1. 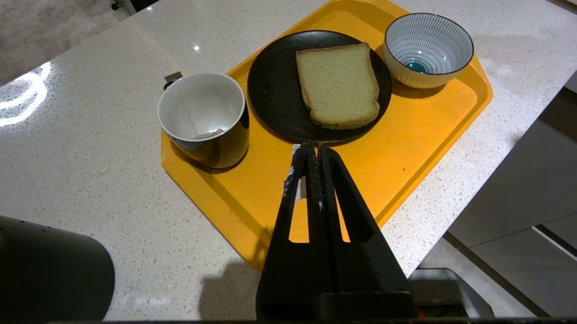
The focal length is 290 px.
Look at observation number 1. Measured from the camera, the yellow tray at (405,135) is thirty-nine centimetres away.
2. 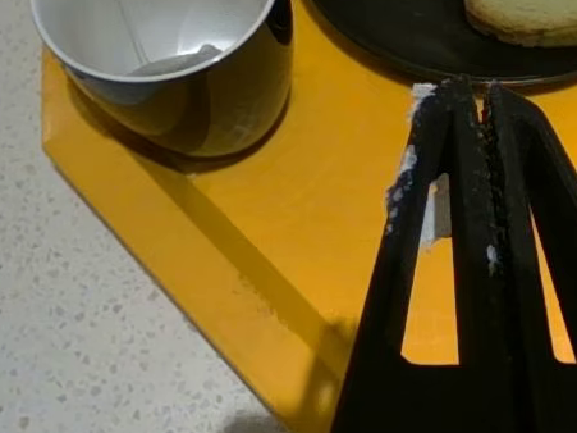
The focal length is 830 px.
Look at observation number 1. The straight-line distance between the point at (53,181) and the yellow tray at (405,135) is forty-seven centimetres.
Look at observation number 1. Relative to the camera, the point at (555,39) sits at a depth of forty-six centimetres.
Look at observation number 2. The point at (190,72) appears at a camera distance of thirty centimetres.
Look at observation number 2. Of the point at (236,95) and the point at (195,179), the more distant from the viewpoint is the point at (195,179).
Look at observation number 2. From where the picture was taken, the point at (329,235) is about thirty-six centimetres away.
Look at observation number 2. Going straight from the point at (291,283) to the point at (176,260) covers five centimetres.
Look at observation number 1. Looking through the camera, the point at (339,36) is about forty-five centimetres away.
